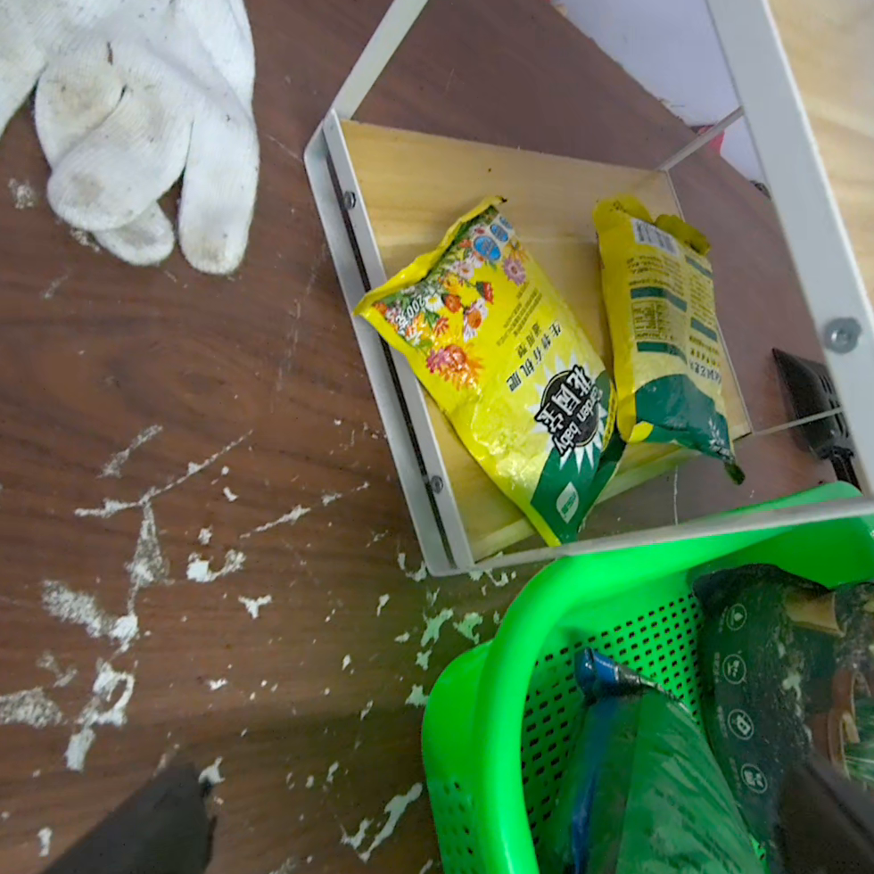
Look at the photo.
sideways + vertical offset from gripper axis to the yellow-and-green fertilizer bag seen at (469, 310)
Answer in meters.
left 0.007 m / up 0.022 m
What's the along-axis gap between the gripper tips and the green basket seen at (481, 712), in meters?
0.064 m
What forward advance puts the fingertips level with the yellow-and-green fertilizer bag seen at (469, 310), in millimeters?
194 mm
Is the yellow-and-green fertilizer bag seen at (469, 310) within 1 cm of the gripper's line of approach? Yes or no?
no
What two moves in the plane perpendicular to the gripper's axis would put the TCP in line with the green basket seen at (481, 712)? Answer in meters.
left 0.001 m / down 0.056 m
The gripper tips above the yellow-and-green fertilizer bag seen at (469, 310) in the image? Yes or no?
no
